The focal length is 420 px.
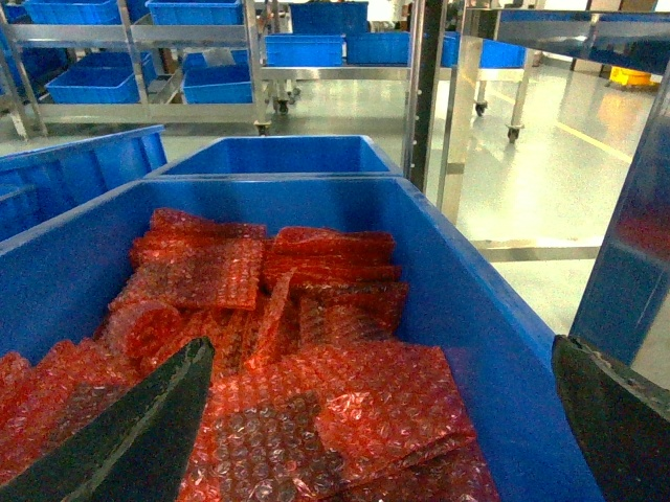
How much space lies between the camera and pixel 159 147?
3.095 ft

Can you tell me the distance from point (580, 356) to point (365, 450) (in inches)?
6.36

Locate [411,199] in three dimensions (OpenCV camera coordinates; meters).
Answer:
(0.074, -0.065, 0.445)

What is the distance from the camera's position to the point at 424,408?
9.82 inches

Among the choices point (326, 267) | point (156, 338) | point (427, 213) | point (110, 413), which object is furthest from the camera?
point (326, 267)

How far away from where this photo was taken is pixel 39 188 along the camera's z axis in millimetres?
563

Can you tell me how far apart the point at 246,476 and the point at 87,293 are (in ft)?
0.877

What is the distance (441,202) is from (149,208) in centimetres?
55.5

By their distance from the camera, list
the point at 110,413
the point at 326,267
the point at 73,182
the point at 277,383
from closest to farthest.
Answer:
the point at 110,413
the point at 277,383
the point at 326,267
the point at 73,182

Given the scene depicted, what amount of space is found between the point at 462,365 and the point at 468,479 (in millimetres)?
73

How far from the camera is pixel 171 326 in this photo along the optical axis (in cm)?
34.4

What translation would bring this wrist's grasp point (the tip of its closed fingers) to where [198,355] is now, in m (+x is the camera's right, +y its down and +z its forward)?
(-0.039, -0.003, -0.012)

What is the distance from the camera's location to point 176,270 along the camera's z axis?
0.436m

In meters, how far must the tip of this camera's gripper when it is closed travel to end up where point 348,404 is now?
0.160

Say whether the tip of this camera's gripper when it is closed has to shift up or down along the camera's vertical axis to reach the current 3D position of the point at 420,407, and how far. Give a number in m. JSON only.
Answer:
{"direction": "down", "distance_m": 0.064}

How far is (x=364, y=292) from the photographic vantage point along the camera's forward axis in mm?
450

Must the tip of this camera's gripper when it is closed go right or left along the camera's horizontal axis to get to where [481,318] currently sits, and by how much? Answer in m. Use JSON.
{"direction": "right", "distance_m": 0.074}

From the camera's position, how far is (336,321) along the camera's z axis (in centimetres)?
40.3

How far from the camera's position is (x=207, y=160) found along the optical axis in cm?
81.6

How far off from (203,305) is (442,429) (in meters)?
0.240

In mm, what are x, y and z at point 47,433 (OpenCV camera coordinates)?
(-155, 91, 221)

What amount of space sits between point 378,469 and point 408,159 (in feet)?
2.305

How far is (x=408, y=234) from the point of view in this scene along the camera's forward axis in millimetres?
438

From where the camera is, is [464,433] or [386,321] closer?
[464,433]

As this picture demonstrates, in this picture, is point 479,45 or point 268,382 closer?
point 268,382

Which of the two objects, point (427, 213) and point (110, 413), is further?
point (427, 213)

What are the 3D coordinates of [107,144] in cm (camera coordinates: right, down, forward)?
(-41.0, -20.3, 73.1)
